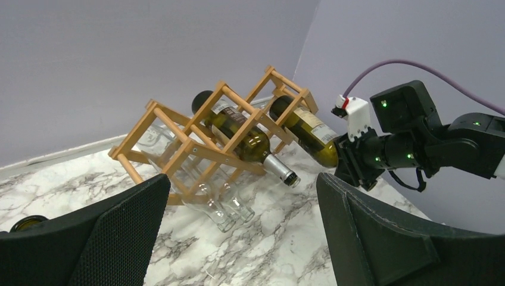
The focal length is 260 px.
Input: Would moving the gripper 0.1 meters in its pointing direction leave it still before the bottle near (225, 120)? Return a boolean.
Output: True
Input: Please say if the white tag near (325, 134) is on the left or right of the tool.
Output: Right.
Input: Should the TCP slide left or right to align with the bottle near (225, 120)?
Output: Left.
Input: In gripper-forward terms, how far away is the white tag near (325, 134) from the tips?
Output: ~0.289 meters.
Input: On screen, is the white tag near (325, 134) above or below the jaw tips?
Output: Above.
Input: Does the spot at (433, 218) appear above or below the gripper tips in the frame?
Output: Below.
